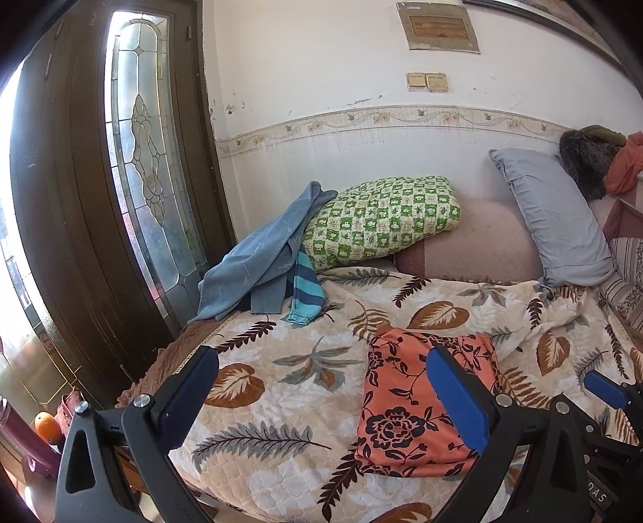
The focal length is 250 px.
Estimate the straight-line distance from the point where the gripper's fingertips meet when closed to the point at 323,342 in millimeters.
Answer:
418

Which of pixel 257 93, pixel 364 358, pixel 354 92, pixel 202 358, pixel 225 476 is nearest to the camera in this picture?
pixel 202 358

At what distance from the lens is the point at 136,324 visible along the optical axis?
74.3 centimetres

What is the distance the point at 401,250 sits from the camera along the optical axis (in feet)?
2.63

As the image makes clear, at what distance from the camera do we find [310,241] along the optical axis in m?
0.73

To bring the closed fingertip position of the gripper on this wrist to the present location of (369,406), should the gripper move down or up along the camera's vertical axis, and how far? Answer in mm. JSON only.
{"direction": "down", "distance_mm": 154}

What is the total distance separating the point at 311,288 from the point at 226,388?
36.4 centimetres

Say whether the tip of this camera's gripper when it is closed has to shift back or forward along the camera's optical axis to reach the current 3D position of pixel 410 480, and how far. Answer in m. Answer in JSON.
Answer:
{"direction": "forward", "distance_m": 0.110}

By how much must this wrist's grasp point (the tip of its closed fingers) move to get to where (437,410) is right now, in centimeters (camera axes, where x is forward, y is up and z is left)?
(15.8, -15.7, -16.8)

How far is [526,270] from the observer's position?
0.61m

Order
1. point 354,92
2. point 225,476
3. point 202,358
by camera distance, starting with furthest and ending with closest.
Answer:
point 354,92 → point 225,476 → point 202,358

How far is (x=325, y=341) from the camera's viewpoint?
1.762ft

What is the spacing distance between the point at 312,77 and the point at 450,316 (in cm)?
110.6

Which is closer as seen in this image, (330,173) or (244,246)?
(244,246)

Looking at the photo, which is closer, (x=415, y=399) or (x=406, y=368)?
(x=415, y=399)

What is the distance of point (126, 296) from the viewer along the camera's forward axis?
704 millimetres

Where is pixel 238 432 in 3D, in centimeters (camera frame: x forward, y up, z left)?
(34.4, -26.4, 13.9)

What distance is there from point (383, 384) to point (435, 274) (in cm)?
51.7

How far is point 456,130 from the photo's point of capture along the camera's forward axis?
770mm

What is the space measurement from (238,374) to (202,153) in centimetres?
105.6

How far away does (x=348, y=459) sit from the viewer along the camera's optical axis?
286 millimetres

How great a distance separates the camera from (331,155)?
3.309 feet

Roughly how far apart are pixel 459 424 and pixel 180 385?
10.8cm

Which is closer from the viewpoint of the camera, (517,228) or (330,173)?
(517,228)

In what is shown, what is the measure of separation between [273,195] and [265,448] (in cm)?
112.9

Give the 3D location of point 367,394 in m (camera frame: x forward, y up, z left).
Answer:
(0.341, -0.179, -0.072)

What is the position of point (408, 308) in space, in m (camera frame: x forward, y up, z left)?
(0.611, -0.081, -0.227)
